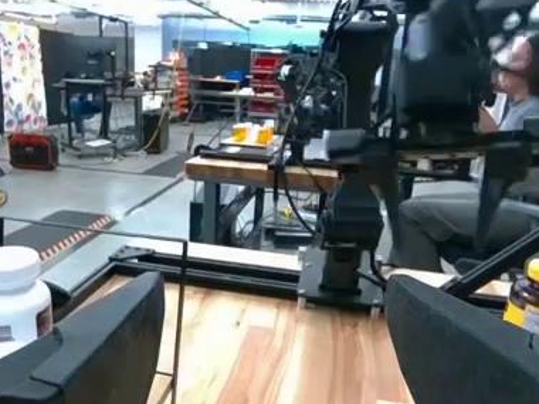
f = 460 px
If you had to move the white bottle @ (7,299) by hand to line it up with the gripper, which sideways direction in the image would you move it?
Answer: right
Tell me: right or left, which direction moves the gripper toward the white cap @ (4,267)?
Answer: left
